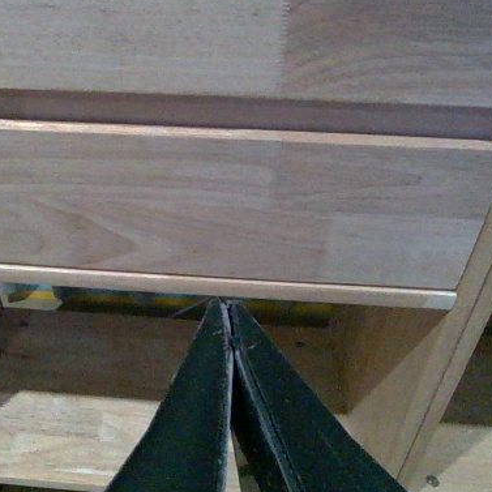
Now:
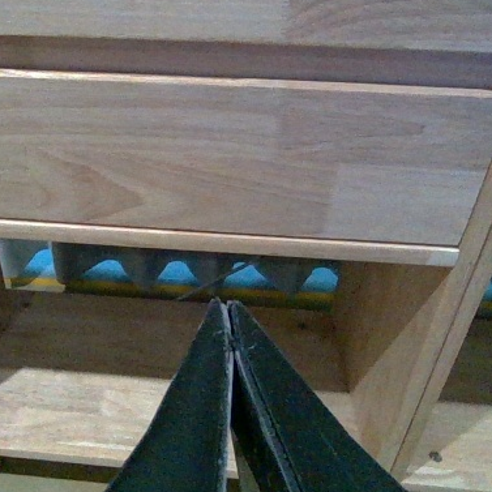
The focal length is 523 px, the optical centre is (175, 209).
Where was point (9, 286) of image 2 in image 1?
[6, 302]
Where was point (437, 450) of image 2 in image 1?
[435, 474]
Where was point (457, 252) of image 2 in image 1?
[454, 296]
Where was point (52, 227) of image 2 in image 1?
[47, 271]
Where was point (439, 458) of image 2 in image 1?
[436, 482]
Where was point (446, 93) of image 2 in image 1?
[444, 145]
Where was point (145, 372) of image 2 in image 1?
[143, 395]
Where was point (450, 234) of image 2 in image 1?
[447, 279]
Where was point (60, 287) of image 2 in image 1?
[57, 302]
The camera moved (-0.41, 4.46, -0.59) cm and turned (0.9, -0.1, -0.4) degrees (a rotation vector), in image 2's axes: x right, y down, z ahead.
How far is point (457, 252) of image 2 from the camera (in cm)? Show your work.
Match in image 1: (454, 296)
Lens distortion: small
With the camera's turn undone = (454, 296) rotated by (-0.9, 0.1, 0.4) degrees = (455, 307)
Parallax in y = 307 - 252 = 55 px
Pixels from centre = 307 - 209 = 98 px
Depth = (focal length * move down - pixels from centre * move ahead) / parallax = (523 * 4.46 - 98 * (-0.59)) / 55 = (2332.58 - (-57.82)) / 55 = 2390.4 / 55 = 43.5 cm
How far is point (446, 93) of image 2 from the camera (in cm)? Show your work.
Match in image 1: (444, 145)
Lens distortion: small
With the camera's turn undone = (444, 145) rotated by (-0.9, 0.1, 0.4) degrees = (445, 155)
Parallax in y = 155 - 93 = 62 px
Pixels from centre = 155 - 209 = -54 px
Depth = (focal length * move down - pixels from centre * move ahead) / parallax = (523 * 4.46 - (-54) * (-0.59)) / 62 = (2332.58 - 31.86) / 62 = 2300.72 / 62 = 37.1 cm
